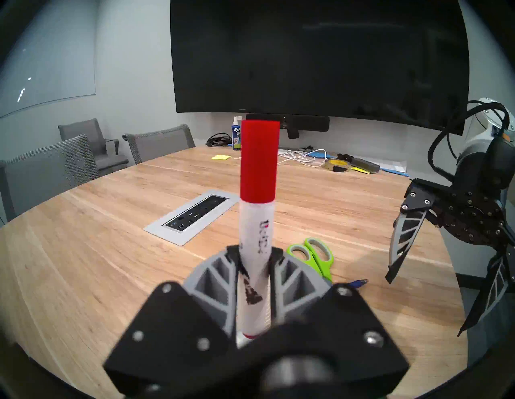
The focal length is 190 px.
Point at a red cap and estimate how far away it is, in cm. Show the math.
Position in the image: (260, 135)
Edge pixels: (256, 203), (260, 120)
Apparent size = √((260 - 256)² + (203 - 120)²) = 83 px
Actual size ≈ 3.6 cm
Distance = focal length × actual size / apparent size = 190 × 3.6 / 83 = 8.2 cm
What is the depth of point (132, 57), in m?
1.446
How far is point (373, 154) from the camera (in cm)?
100.8
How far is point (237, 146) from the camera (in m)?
1.134
